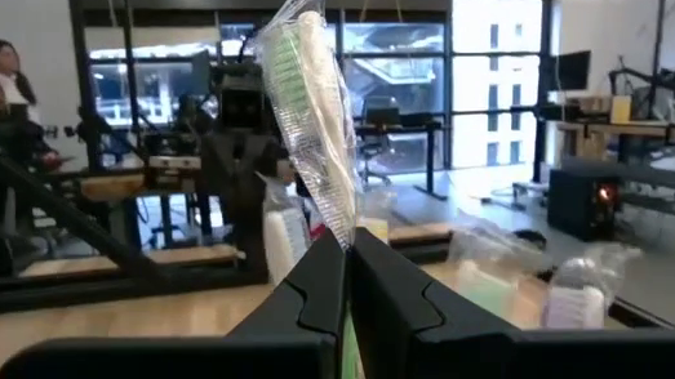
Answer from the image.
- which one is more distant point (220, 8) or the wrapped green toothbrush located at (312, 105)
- Point (220, 8), it's more distant.
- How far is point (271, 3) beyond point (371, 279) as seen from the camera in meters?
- 4.025 m.
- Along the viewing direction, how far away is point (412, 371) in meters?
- Approximately 0.063 m.
